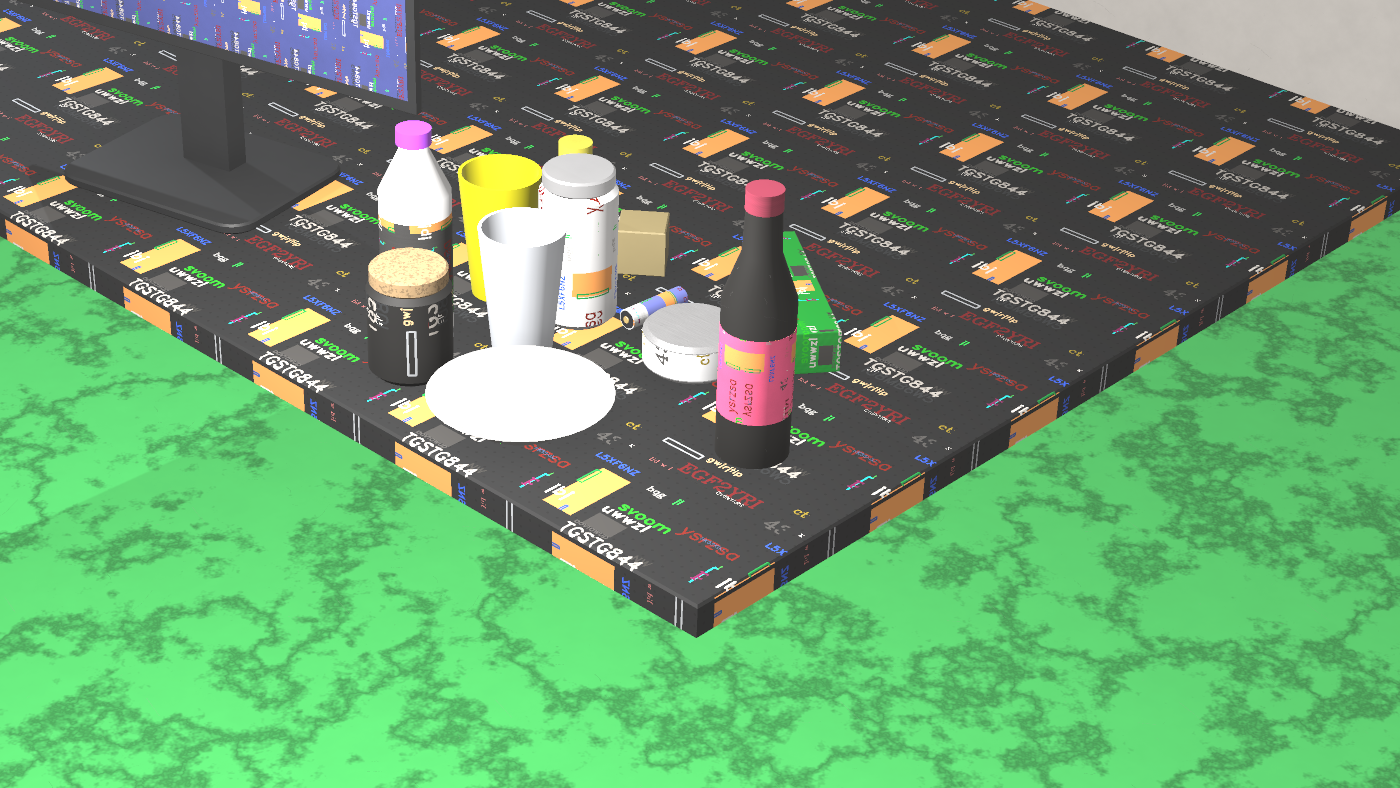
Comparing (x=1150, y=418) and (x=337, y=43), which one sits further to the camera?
(x=1150, y=418)

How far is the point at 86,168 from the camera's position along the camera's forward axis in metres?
2.43

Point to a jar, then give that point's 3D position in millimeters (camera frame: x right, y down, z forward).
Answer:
(587, 236), at (-94, -132, 2166)

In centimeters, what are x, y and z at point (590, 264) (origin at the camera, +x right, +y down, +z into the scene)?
(-9.2, -10.9, 218.0)

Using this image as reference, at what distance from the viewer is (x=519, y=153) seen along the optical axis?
2515 millimetres

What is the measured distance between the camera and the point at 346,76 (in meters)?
2.29

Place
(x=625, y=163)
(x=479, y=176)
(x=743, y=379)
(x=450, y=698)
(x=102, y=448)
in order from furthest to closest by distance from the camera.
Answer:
(x=102, y=448)
(x=450, y=698)
(x=625, y=163)
(x=479, y=176)
(x=743, y=379)

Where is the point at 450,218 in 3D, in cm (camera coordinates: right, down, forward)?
(-20.8, -14.6, 215.6)

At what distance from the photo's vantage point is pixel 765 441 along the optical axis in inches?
79.63

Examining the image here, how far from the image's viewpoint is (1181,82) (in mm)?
2718

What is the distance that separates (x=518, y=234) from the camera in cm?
217.2

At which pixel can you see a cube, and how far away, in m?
(643,243), 2.289 m

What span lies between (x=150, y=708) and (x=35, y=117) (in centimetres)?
70.2

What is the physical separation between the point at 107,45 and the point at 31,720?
2.450ft

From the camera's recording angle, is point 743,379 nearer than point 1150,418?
Yes

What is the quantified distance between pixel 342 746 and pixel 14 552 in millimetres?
564

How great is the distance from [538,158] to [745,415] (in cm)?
58.6

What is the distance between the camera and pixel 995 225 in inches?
95.11

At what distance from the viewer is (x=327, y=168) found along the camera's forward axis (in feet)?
8.04
